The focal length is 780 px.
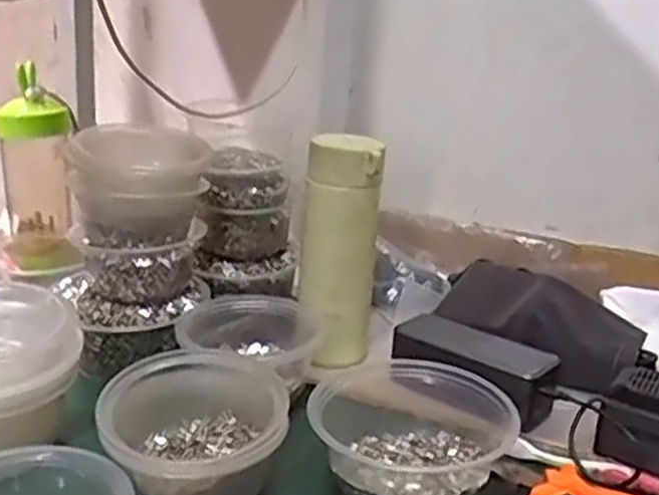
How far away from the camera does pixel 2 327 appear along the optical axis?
55.7 cm

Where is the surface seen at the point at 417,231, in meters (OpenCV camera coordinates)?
(0.092, -0.017, 0.813)

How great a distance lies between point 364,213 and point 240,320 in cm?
14.0

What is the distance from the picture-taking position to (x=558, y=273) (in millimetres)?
771

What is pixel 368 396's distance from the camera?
2.056 ft

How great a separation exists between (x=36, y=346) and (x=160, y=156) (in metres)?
0.182

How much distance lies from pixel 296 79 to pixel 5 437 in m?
0.393

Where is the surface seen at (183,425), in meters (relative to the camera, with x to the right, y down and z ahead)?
(-0.101, 0.123, 0.536)

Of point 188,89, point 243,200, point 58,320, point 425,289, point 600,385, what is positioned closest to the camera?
point 58,320

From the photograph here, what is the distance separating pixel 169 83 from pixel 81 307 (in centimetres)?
38.3

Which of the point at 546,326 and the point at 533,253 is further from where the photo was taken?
the point at 533,253

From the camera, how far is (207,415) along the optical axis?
0.543 meters

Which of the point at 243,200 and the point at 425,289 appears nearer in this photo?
the point at 243,200

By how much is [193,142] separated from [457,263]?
0.309 m

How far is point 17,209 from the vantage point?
83.9 cm

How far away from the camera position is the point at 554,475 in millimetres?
505

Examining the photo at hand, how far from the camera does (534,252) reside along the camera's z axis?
2.521ft

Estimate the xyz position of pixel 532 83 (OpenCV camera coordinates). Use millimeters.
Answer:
(178, -143, 675)

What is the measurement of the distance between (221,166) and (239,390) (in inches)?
9.32

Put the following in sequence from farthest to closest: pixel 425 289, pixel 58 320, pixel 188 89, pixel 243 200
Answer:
pixel 188 89, pixel 425 289, pixel 243 200, pixel 58 320

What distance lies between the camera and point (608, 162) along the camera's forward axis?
67.4 centimetres

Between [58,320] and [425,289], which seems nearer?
[58,320]

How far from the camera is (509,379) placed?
22.62 inches
